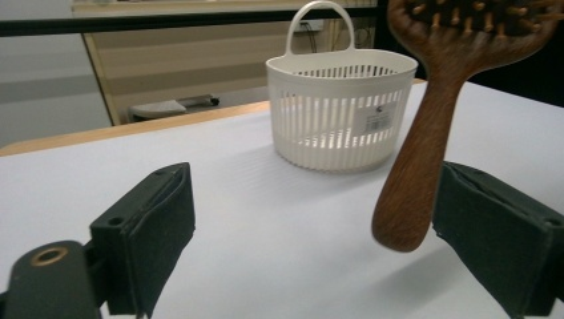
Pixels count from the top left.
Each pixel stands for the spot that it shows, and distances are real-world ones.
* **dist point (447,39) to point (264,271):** 179 mm
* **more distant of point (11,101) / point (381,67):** Point (11,101)
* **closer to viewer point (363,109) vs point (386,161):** Point (363,109)
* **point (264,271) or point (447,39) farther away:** Point (264,271)
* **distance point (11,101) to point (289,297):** 1404 mm
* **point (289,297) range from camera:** 182 mm
